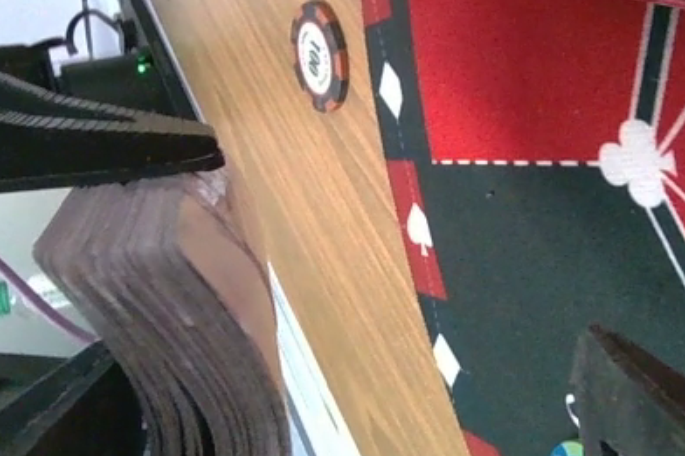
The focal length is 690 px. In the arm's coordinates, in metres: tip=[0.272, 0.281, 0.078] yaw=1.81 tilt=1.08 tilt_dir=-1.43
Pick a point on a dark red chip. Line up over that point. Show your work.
Dark red chip: pixel (317, 55)
Going straight down, the gripper lands at: (360, 373)
Error right in the picture ≈ -0.149 m
Error up in the picture ≈ 0.005 m
Picture right, in the arm's axes = (cos(yaw), sin(yaw)) = (cos(1.81), sin(1.81)) = (-0.237, 0.972)
Picture up, in the arm's axes = (-sin(yaw), cos(yaw)) = (-0.972, -0.237)
Move = error right * picture right + error up * picture up = -0.149 * (-0.237, 0.972) + 0.005 * (-0.972, -0.237) = (0.030, -0.146) m
Target = tip + move = (0.272, 0.281) + (0.030, -0.146) = (0.302, 0.135) m
Length of the move = sqrt(0.030^2 + (-0.146)^2) = 0.149 m
Lined up before the move (within 0.02 m)? 0.149 >= 0.02, so no
